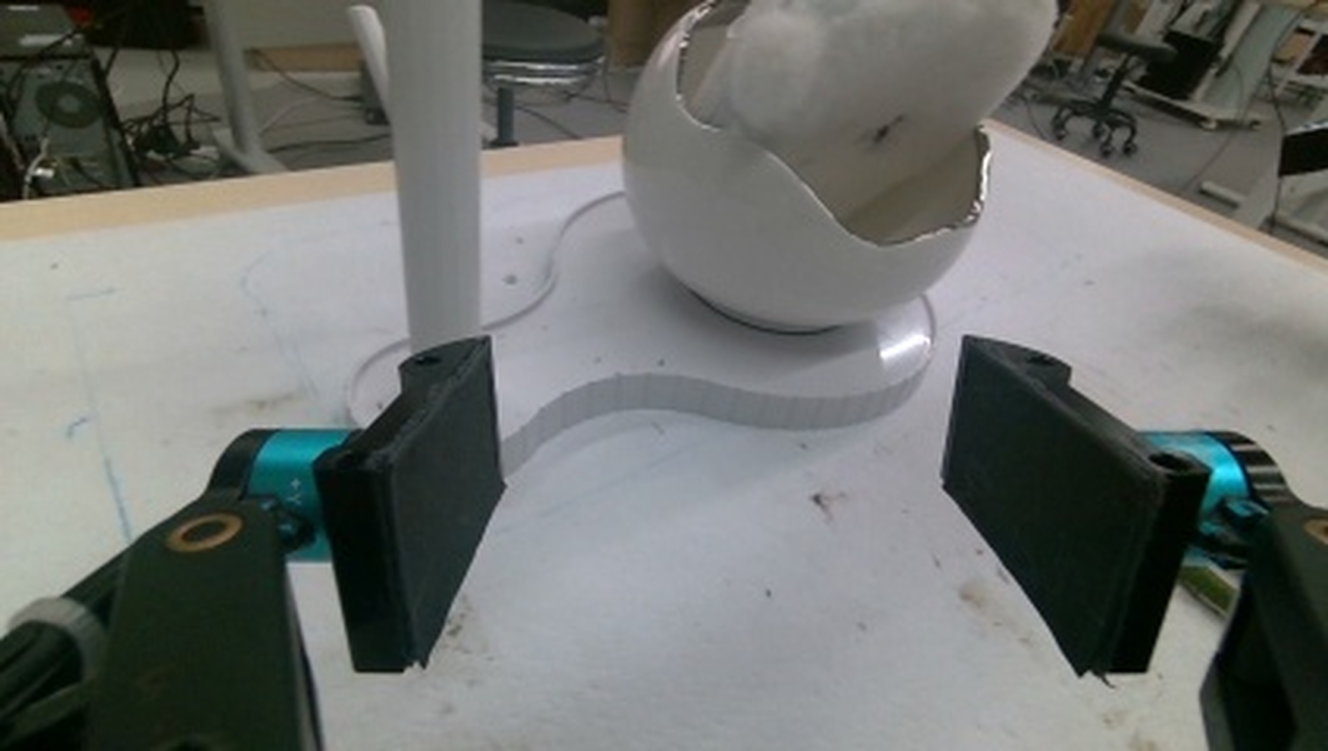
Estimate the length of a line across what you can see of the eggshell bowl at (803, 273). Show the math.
True size ≈ 12.4 cm
Edges: (628, 117), (950, 265)
Size in the image = sqrt((950 - 628)^2 + (265 - 117)^2) = 354 px
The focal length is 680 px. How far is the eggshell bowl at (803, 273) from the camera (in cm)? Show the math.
Distance from the camera = focal length * true size / size in the image = 680 * 12.4 / 354 = 23.8 cm
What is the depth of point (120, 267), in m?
0.249
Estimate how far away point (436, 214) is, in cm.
16.7
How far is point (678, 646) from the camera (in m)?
0.171
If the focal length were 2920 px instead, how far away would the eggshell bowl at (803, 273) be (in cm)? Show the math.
Distance from the camera = focal length * true size / size in the image = 2920 * 12.4 / 354 = 102.3 cm
